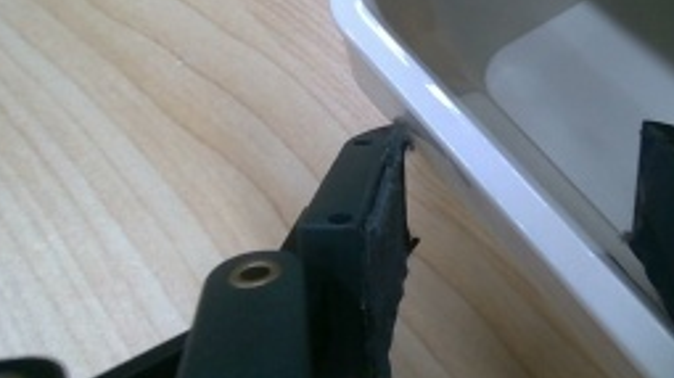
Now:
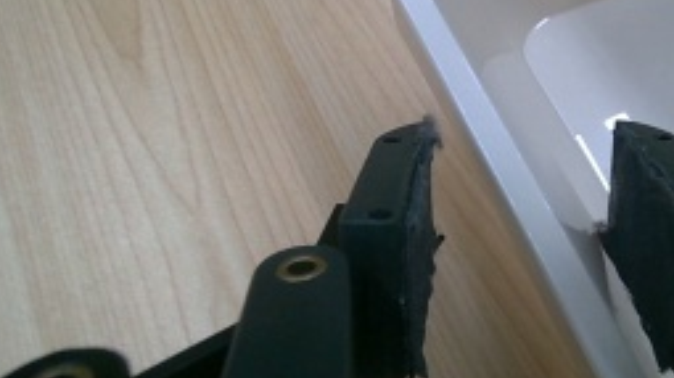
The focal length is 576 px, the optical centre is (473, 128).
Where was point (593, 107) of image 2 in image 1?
hidden
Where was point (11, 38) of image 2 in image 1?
out of view
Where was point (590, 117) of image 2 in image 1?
hidden
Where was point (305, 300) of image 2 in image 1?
on the gripper
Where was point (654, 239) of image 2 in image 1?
on the gripper
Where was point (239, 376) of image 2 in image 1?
on the gripper
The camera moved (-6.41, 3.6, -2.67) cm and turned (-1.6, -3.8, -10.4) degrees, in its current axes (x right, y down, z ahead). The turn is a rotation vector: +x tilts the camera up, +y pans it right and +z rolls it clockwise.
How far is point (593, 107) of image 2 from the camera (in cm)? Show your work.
Match in image 1: hidden, so can't triangulate
Depth ~ 16.7 cm
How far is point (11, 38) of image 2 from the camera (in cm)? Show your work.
Match in image 1: out of view, so can't triangulate
Depth ~ 16.1 cm
